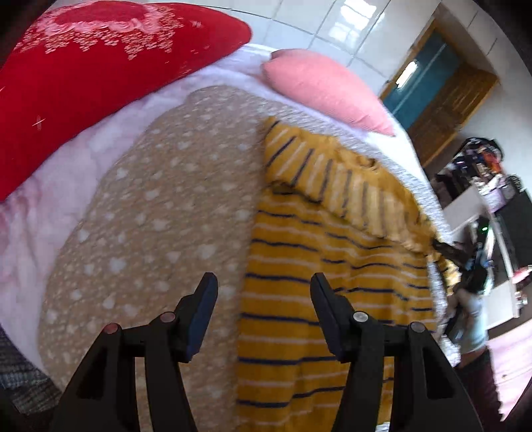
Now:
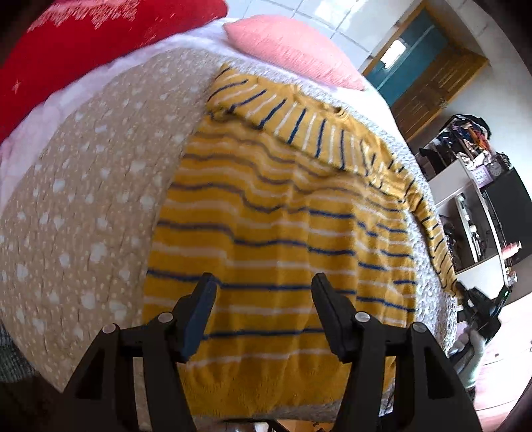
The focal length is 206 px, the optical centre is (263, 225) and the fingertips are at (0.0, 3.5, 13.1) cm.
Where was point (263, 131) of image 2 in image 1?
[320, 207]
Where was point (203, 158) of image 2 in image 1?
[272, 243]
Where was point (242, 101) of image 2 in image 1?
[298, 171]
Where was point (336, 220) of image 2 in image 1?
[381, 294]
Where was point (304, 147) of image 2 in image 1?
[354, 221]
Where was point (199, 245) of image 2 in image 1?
[284, 334]
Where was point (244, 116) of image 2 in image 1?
[304, 192]
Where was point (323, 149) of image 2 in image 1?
[368, 219]
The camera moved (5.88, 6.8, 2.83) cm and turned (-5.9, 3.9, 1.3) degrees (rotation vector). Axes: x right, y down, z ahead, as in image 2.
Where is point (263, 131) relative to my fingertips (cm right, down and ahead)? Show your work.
In image 1: (320, 207)
Lens distortion: too large to triangulate
Depth by eye ≈ 24.6 cm
Right of the camera ≈ 0.0 cm
Down from the camera ≈ -12.1 cm
Offset = (right, down, depth) - fingertips = (0.0, -12.1, 24.6) - (0.0, 3.5, 13.1) = (0.0, -15.6, 11.5) cm
Between the fingers? no
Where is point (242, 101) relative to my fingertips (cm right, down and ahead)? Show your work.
In image 1: (298, 171)
Lens distortion: too large to triangulate
Depth by eye ≈ 25.1 cm
Right of the camera ≈ -3.0 cm
Down from the camera ≈ -17.4 cm
Offset = (right, down, depth) - fingertips = (-3.0, -17.4, 25.1) - (0.0, 3.5, 13.1) = (-3.0, -20.9, 12.0) cm
Between the fingers? no
